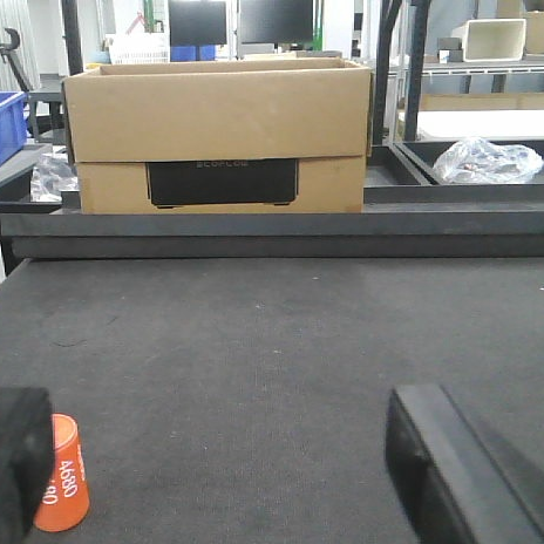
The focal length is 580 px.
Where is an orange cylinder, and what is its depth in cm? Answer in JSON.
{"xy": [63, 478], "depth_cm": 42.6}
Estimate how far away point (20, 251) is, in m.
0.94
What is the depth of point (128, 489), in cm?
48.2
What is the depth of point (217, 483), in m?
0.48
